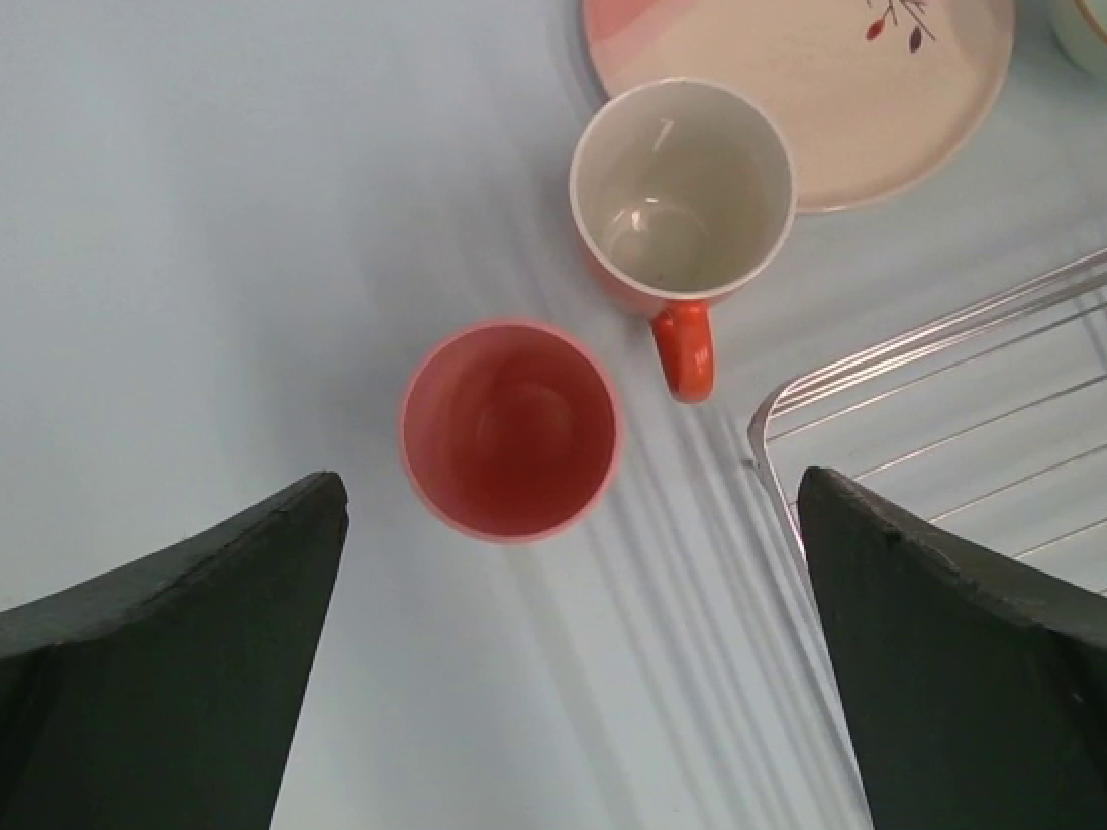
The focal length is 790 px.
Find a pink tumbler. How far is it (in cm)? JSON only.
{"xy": [510, 431], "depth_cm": 37.6}
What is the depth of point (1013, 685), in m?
0.076
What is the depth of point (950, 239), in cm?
38.4
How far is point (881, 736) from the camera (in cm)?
11.0
